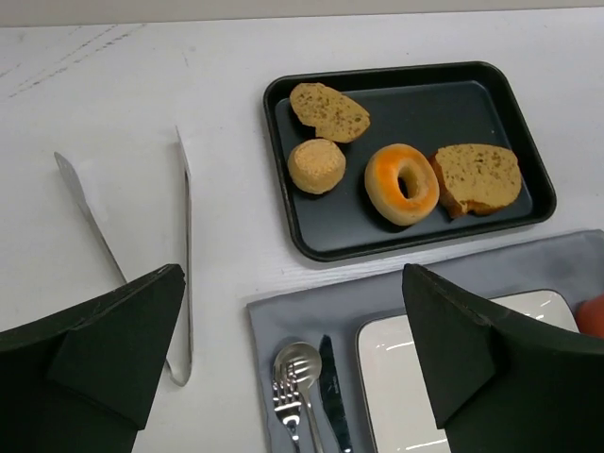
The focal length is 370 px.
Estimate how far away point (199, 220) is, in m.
0.410
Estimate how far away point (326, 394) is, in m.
0.366
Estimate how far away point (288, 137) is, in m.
0.456
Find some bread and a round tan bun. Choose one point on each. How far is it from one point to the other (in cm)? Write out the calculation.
Bread: pixel (338, 120), depth ≈ 43.4 cm
Round tan bun: pixel (397, 160), depth ≈ 42.4 cm
Gap in the image plane ≈ 8.4 cm
Depth gap = 43.4 - 42.4 = 1.0 cm
Straight-line distance = √(gap in the image plane² + depth gap²) = √(8.4² + 1.0²) = 8.5 cm
